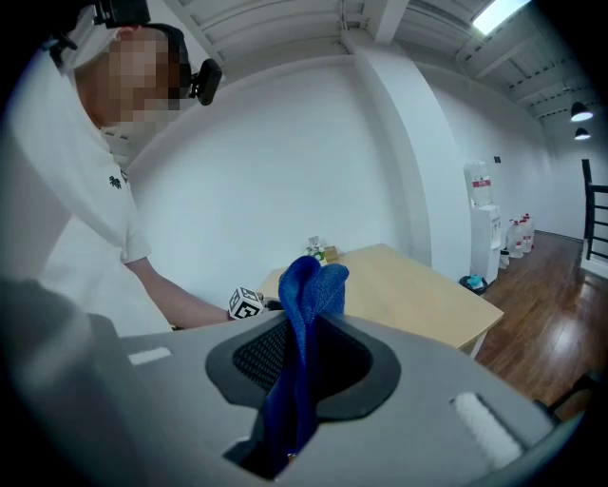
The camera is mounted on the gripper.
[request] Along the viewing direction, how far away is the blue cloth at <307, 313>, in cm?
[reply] 10 centimeters
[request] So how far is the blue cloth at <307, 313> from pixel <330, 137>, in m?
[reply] 1.30 meters
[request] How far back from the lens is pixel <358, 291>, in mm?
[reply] 593 millimeters
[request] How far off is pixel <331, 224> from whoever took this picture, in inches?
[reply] 45 inches
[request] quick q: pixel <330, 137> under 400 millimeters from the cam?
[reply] no
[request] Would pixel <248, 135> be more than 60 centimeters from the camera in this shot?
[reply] yes
